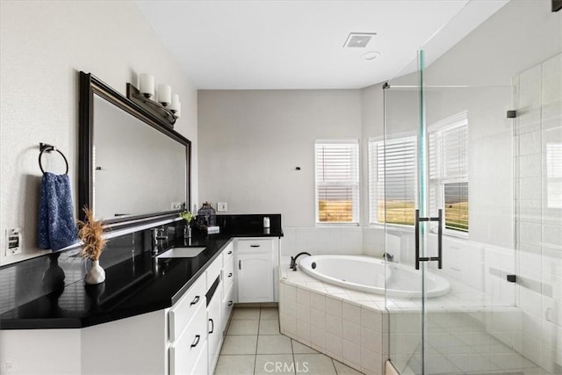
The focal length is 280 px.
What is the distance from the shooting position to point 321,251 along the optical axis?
3645 mm

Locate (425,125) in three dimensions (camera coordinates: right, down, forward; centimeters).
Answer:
(88, -38, 171)

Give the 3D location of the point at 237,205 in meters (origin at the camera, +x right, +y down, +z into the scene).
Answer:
(-0.57, 0.24, 3.68)

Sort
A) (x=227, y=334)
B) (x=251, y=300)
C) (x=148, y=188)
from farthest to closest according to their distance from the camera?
(x=251, y=300), (x=227, y=334), (x=148, y=188)

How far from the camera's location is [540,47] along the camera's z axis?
1.31m

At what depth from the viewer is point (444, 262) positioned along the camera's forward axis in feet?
5.39

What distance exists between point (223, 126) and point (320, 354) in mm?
2800

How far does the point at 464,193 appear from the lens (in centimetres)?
161

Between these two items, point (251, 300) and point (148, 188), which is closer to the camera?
point (148, 188)

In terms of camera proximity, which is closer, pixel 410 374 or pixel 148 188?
pixel 410 374

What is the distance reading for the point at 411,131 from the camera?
74.6 inches

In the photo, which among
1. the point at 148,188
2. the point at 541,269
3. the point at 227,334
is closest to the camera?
the point at 541,269

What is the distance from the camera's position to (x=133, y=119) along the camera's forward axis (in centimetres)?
195

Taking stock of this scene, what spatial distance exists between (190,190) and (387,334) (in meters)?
2.48

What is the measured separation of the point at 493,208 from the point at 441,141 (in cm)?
47

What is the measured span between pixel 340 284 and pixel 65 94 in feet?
7.46

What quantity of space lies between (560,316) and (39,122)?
7.86ft

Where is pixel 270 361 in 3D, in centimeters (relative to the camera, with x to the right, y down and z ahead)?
(-9, 138, 222)

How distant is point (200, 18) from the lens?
2195 mm

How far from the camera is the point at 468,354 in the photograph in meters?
1.55

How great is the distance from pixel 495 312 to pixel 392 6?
6.96 feet

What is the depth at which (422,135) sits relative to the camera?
1747mm

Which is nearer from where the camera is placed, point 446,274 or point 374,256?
point 446,274
